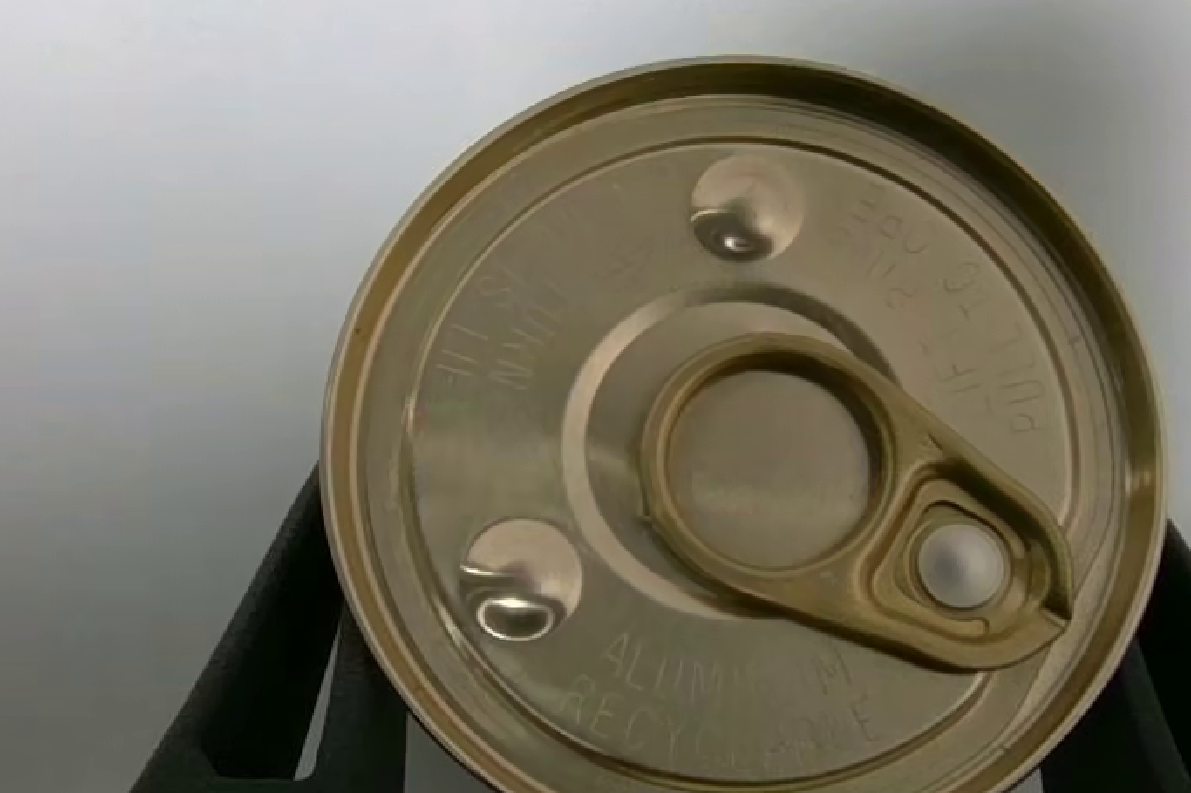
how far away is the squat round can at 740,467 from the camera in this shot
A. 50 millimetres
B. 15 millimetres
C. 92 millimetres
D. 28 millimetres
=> C. 92 millimetres
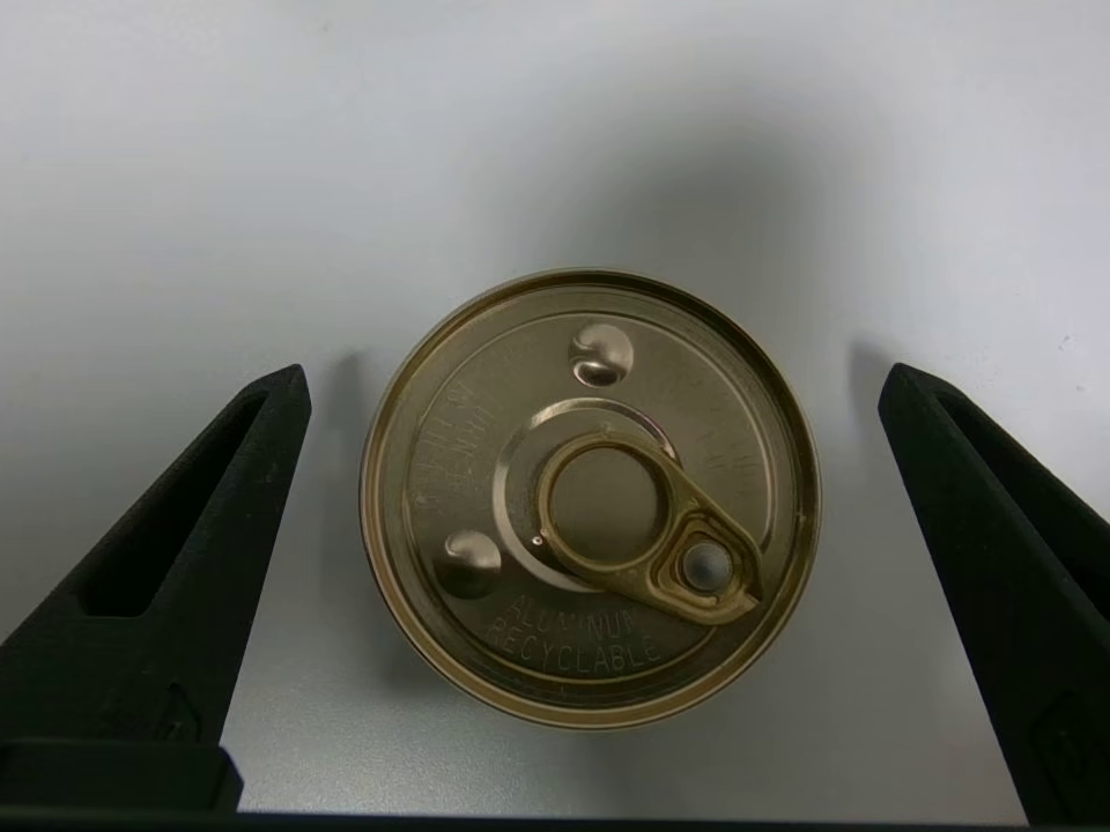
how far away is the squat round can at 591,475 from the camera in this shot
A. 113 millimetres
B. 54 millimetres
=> A. 113 millimetres
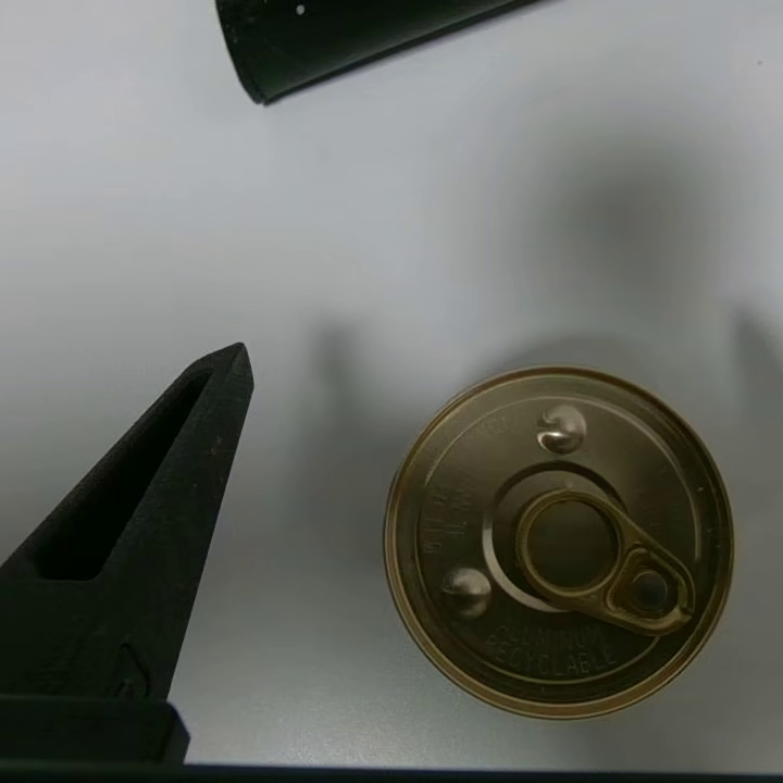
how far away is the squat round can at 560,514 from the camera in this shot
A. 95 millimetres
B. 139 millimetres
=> B. 139 millimetres
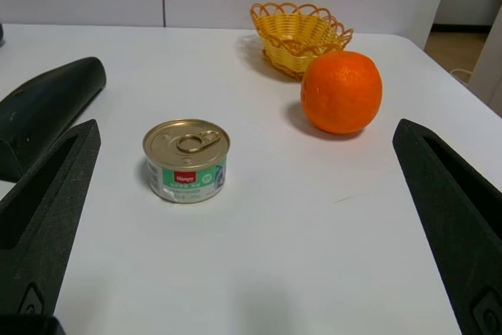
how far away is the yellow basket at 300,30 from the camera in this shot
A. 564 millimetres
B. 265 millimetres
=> A. 564 millimetres
